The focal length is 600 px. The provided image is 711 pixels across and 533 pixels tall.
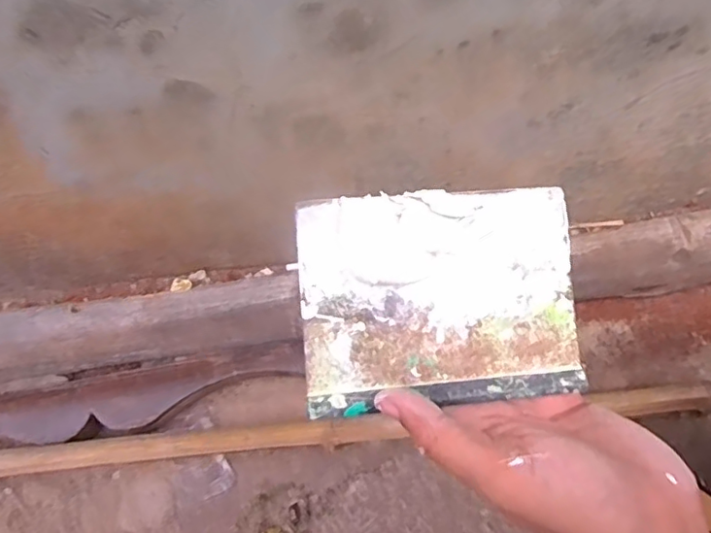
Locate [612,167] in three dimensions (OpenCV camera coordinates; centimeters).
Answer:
(25.2, -9.7, 56.0)

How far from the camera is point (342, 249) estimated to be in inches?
9.83

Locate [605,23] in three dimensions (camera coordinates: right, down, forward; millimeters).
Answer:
(173, -168, 388)

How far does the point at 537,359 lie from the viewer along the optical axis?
25.5 cm

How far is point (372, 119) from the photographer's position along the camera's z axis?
461 millimetres

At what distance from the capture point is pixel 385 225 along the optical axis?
0.249 metres

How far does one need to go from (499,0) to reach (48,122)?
31.5 cm

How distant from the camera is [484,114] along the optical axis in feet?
1.518

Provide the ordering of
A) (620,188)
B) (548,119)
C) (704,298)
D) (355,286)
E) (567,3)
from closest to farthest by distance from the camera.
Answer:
(355,286) → (567,3) → (548,119) → (620,188) → (704,298)

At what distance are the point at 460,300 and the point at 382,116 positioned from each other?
0.244 metres

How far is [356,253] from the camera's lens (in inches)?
9.85

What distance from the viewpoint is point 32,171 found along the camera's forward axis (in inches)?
18.52

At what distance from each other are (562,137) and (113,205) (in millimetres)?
392

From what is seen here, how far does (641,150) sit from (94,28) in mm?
464

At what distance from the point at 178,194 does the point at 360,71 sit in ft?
0.664

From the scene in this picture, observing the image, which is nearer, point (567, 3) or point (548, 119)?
point (567, 3)

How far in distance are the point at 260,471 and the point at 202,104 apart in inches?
14.76

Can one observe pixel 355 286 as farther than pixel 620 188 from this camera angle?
No

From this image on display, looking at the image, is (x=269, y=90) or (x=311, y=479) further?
(x=311, y=479)

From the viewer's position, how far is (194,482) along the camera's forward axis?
2.023 feet

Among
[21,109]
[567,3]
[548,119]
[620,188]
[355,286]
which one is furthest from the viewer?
[620,188]

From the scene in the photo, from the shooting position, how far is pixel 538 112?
468 mm

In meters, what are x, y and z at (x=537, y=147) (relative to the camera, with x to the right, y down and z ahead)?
(0.162, -0.106, 0.511)
